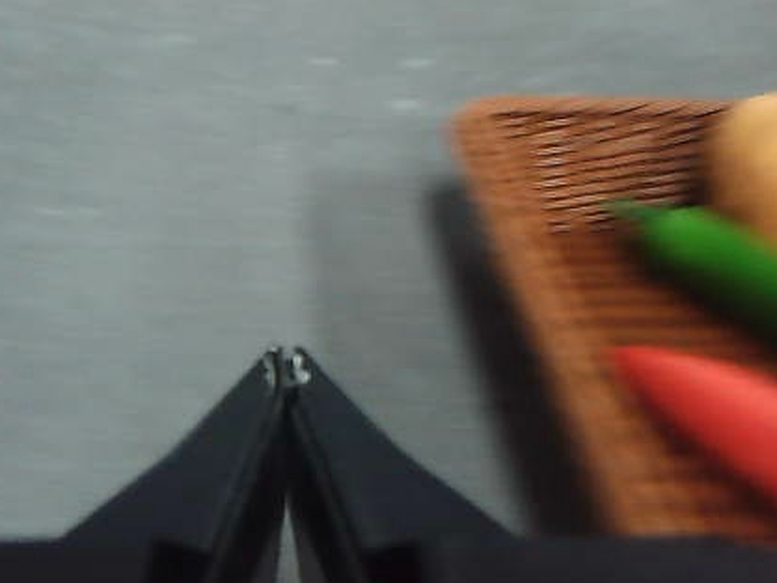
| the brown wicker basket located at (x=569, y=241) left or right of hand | Right. |
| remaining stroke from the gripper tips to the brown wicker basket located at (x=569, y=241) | 25.0 cm. |
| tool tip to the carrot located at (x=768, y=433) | 20.2 cm. |
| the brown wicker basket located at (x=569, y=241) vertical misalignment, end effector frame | 7.9 cm down. |
